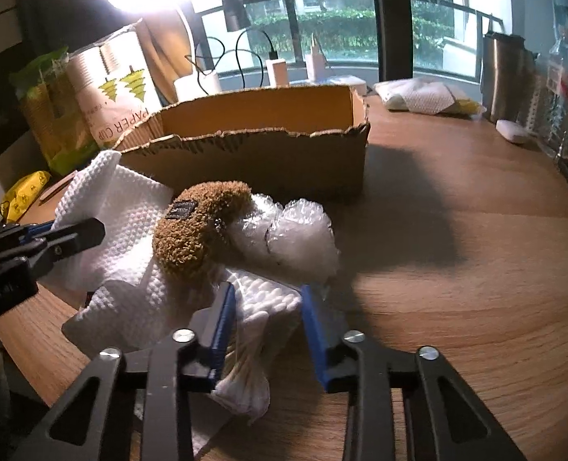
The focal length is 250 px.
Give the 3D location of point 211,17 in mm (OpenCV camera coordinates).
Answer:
(-506, -1573, 1312)

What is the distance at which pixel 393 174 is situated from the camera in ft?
0.755

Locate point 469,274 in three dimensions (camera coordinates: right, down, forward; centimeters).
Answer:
(13.4, 3.3, 14.4)

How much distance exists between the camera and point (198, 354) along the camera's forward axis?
0.072 m

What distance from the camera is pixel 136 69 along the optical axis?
1.027 feet

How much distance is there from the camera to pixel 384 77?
1.530ft

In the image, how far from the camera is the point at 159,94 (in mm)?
495

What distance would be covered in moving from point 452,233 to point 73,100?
588 millimetres

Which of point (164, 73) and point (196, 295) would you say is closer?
point (196, 295)

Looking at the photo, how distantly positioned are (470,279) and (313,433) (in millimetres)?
142

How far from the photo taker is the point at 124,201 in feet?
0.504

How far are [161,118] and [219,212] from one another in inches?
9.62

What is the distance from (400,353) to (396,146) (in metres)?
0.256

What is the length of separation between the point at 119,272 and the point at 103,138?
0.368 meters

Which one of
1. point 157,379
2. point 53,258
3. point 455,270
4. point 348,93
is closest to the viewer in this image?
point 157,379

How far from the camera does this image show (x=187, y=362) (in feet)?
0.224

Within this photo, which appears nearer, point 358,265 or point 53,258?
point 53,258

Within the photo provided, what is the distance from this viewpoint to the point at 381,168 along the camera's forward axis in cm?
24.0

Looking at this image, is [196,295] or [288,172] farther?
[288,172]

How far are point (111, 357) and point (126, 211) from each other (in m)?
0.123

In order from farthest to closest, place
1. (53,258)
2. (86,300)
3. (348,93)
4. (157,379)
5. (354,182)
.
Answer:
(348,93) → (354,182) → (86,300) → (53,258) → (157,379)

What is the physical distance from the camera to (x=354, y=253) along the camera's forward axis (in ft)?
0.573

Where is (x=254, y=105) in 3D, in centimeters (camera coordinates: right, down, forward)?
(-3.4, -15.1, 27.8)
